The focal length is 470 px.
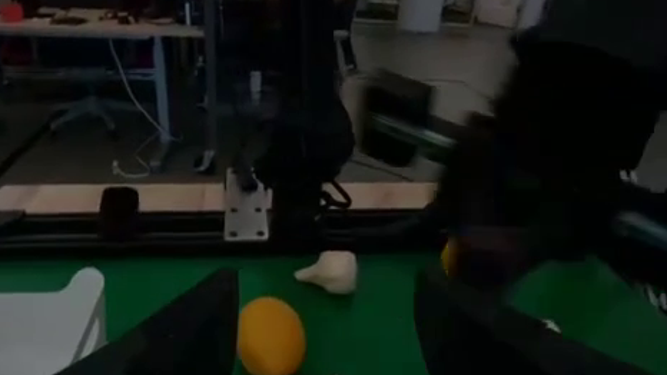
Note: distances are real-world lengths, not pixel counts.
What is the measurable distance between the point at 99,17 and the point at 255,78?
0.922 metres

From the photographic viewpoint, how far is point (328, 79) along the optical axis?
0.463 meters

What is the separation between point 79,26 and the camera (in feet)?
7.310

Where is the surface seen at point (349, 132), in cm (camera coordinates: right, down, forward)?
(1.5, -5.4, 46.7)

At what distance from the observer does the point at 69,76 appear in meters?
2.891

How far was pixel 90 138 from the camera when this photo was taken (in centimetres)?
274.6

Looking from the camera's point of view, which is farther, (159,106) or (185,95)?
(185,95)

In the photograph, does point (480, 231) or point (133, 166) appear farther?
point (133, 166)

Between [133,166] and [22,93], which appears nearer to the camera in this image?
[133,166]

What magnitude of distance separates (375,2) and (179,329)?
4833 mm

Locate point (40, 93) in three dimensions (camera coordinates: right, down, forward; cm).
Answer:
(-213.1, -68.8, 322.0)

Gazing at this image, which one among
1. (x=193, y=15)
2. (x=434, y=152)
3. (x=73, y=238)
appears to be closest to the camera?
(x=434, y=152)

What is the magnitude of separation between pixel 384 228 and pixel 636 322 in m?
0.264

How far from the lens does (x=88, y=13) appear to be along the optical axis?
2.516 metres

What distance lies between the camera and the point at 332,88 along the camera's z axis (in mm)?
467

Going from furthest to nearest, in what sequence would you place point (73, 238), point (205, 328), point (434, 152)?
point (73, 238), point (434, 152), point (205, 328)

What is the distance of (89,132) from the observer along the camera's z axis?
2.831m

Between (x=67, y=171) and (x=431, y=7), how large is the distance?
3.605m

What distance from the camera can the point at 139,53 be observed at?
2754mm

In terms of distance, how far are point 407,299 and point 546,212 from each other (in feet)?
0.916

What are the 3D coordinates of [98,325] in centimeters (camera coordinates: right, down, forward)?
(-17.2, 10.1, 32.0)

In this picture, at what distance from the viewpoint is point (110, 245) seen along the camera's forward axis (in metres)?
0.483

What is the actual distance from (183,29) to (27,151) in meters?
1.195
